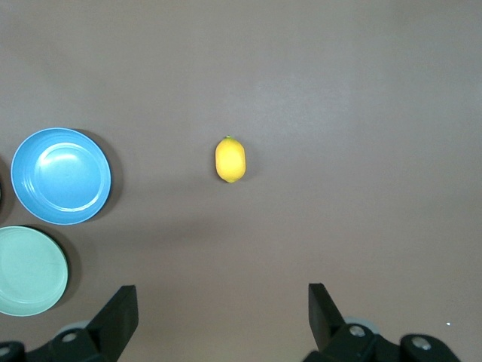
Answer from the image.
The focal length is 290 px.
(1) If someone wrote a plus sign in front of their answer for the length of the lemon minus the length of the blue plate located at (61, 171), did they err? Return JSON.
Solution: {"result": "yes"}
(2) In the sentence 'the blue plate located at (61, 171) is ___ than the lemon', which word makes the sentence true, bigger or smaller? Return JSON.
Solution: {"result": "bigger"}
